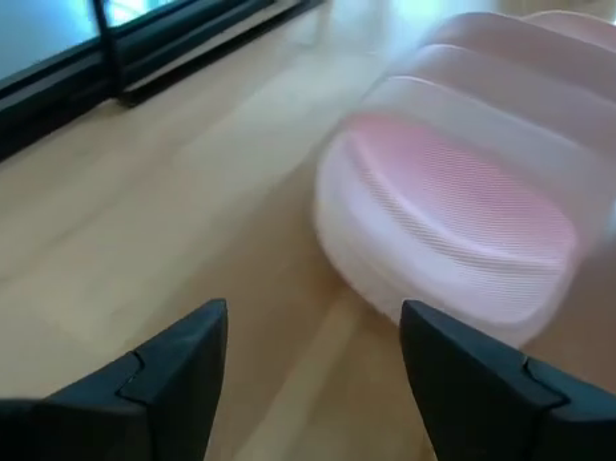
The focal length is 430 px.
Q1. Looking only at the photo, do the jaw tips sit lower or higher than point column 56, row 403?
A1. Higher.

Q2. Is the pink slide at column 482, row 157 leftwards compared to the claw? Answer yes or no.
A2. No.

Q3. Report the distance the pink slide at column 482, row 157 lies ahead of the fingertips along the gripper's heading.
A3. 4.3 centimetres.

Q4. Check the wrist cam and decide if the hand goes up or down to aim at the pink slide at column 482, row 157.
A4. Up.

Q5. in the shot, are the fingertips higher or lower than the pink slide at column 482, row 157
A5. Lower.

